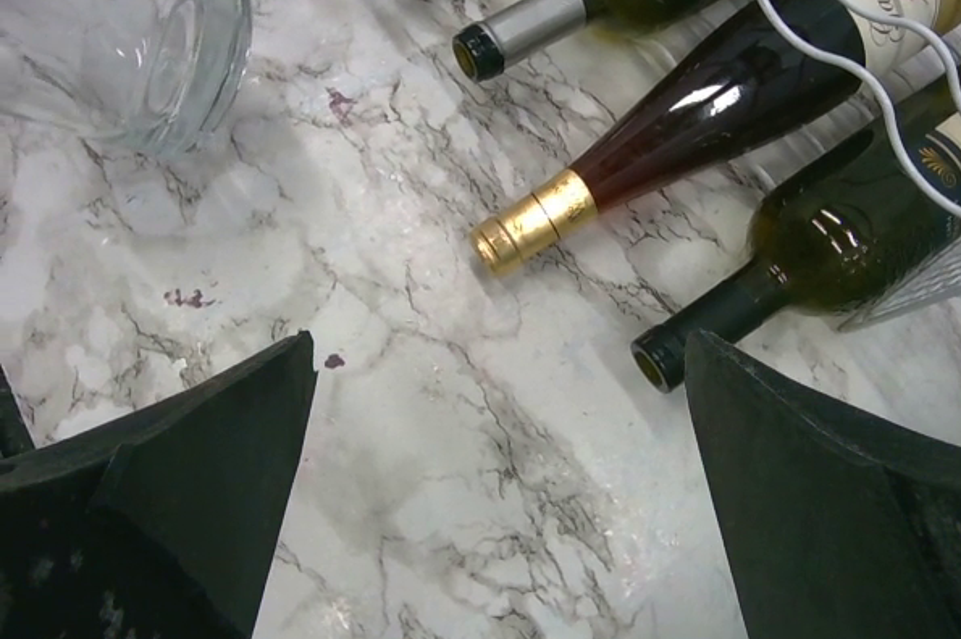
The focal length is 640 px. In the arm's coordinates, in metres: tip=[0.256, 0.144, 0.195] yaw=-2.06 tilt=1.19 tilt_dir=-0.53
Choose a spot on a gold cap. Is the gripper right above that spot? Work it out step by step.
Gold cap: at (546, 215)
Going straight down, the gripper lands at: (473, 419)
Gap right in the picture ≈ 0.034 m
Gap up in the picture ≈ 0.096 m
Picture right, in the arm's axes = (cos(yaw), sin(yaw)) = (cos(-2.06), sin(-2.06)) = (-0.470, -0.883)
Picture up, in the arm's axes = (-sin(yaw), cos(yaw)) = (0.883, -0.470)
Move = gap right × picture right + gap up × picture up = 0.034 × (-0.470, -0.883) + 0.096 × (0.883, -0.470) = (0.069, -0.075) m
Target = tip + move = (0.256, 0.144) + (0.069, -0.075) = (0.325, 0.069) m
Length of the move = √(0.069² + (-0.075)²) = 0.102 m
Lined up (within 0.02 m)? 0.102 ≥ 0.02, so no
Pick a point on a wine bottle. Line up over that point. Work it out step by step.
Wine bottle: at (745, 89)
Going straight down, the gripper lands at: (473, 419)
Gap right in the picture ≈ 0.133 m
Gap up in the picture ≈ 0.158 m
Picture right, in the arm's axes = (cos(yaw), sin(yaw)) = (cos(-2.06), sin(-2.06)) = (-0.470, -0.883)
Picture up, in the arm's axes = (-sin(yaw), cos(yaw)) = (0.883, -0.470)
Move = gap right × picture right + gap up × picture up = 0.133 × (-0.470, -0.883) + 0.158 × (0.883, -0.470) = (0.077, -0.192) m
Target = tip + move = (0.256, 0.144) + (0.077, -0.192) = (0.333, -0.048) m
Length of the move = √(0.077² + (-0.192)²) = 0.207 m
Already lined up (within 0.02 m)? 0.207 ≥ 0.02, so no
